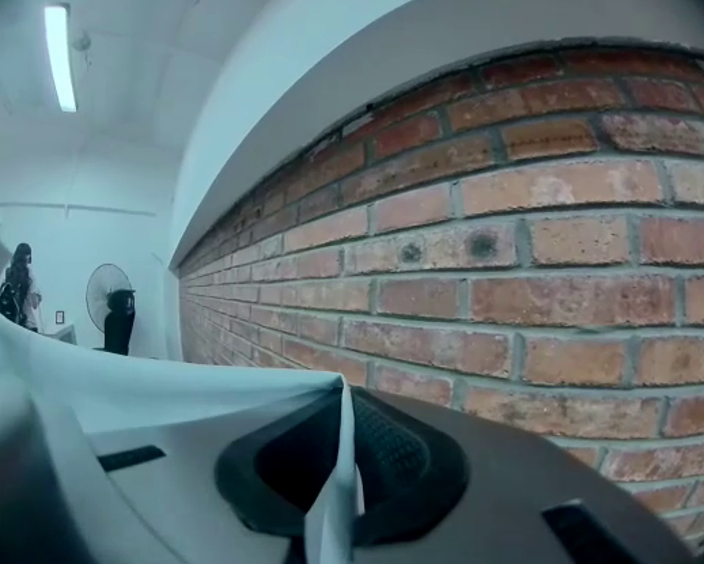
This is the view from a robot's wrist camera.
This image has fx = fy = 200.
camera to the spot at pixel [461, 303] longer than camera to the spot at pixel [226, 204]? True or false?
false
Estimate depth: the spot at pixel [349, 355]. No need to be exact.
313 millimetres
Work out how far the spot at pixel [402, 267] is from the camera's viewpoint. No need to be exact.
261 millimetres
